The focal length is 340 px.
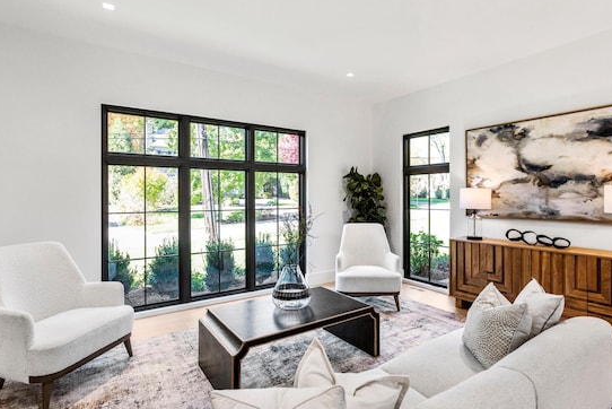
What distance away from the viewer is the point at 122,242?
12.6 feet

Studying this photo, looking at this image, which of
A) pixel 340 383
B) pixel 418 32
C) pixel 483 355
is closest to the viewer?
pixel 340 383

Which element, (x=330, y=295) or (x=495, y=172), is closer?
(x=330, y=295)

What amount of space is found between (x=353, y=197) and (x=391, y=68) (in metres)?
1.96

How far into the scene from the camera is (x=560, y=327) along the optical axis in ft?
5.21

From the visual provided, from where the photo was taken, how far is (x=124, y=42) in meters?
3.45

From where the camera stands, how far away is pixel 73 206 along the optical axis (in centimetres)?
347

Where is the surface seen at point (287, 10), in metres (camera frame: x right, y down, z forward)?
(-0.15, -1.59, 2.80)

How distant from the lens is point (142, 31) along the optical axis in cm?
321

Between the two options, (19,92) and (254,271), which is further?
(254,271)

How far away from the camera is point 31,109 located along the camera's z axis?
326 cm

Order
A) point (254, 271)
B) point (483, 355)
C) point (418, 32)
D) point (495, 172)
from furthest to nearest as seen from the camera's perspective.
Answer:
point (254, 271) > point (495, 172) > point (418, 32) > point (483, 355)

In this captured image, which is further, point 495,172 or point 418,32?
point 495,172

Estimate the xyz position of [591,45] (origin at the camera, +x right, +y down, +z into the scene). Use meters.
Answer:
(2.71, -1.51, 3.13)

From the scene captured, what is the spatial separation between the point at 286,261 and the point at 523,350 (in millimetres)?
3741

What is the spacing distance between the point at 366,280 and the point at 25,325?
288 cm

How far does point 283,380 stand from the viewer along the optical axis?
8.11ft

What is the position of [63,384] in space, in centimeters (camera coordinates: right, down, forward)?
(-168, 125, 250)

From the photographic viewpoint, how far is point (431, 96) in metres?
4.65

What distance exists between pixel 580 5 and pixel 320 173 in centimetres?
336

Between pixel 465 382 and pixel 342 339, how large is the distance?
2053mm

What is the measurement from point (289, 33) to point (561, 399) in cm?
322

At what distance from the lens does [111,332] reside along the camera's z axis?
261 cm
